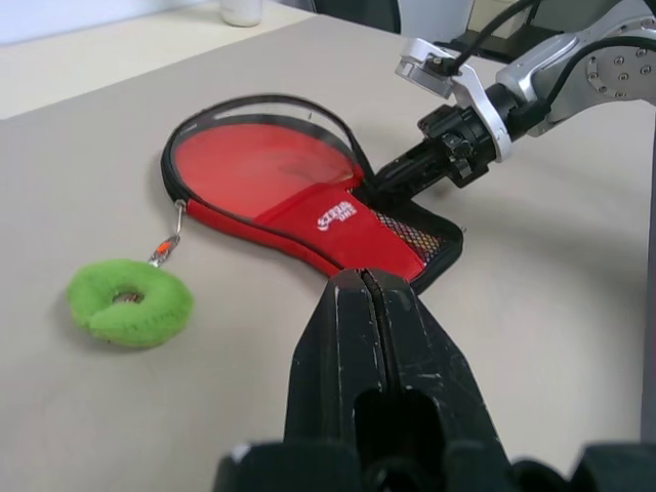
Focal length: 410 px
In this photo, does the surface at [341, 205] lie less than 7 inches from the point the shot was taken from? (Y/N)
N

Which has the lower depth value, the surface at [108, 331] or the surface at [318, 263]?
the surface at [108, 331]

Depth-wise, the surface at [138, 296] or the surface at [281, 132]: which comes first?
the surface at [138, 296]

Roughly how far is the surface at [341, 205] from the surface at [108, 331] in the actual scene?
around 7.4 inches

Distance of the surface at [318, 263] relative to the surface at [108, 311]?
around 5.4 inches

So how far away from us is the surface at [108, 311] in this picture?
around 8.9 inches

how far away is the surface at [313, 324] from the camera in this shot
around 3.0 inches

